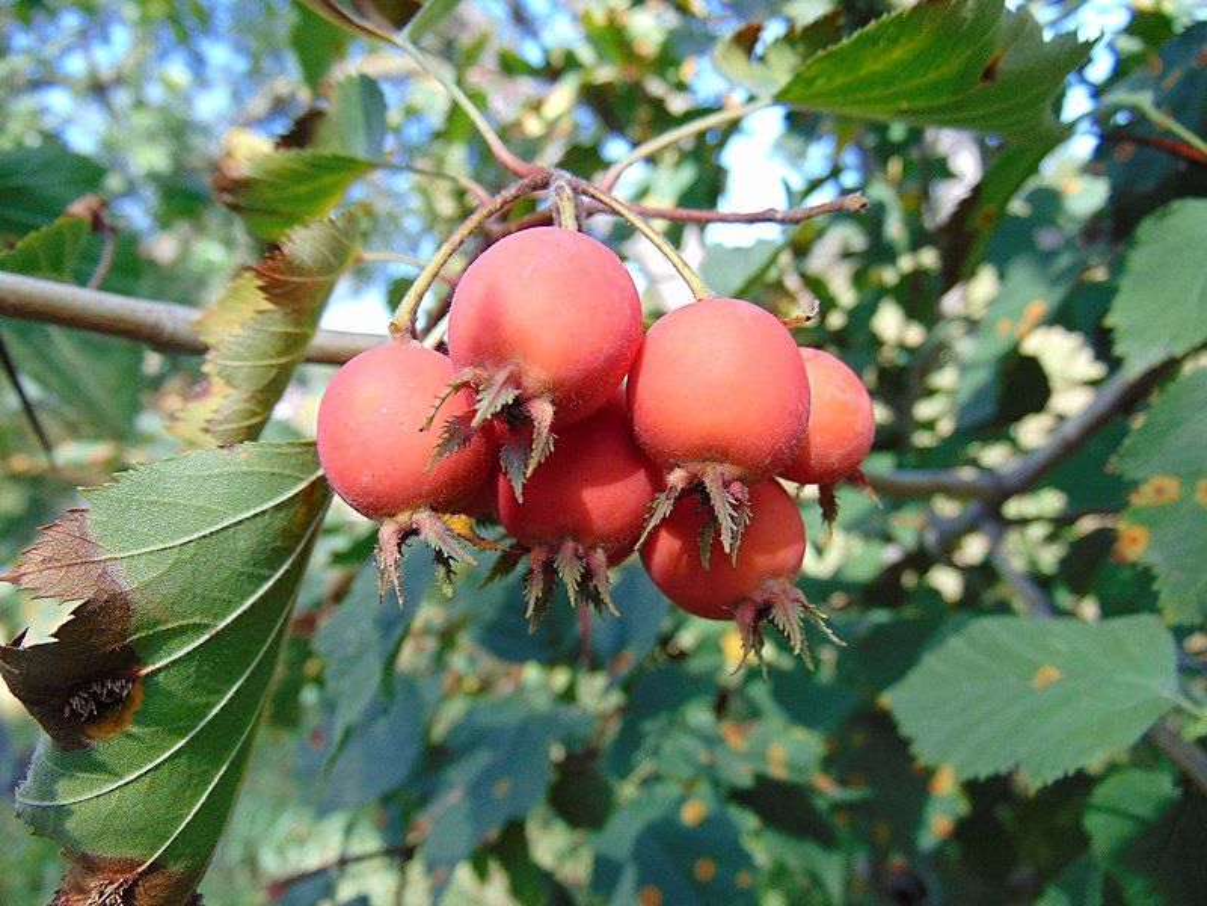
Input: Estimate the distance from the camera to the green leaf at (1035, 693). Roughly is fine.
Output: 18 centimeters.
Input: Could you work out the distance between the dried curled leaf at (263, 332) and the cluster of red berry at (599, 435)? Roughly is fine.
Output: 5 centimeters.
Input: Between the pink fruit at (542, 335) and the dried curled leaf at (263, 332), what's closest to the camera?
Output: The pink fruit.
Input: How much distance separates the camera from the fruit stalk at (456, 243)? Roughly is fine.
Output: 12 centimeters.
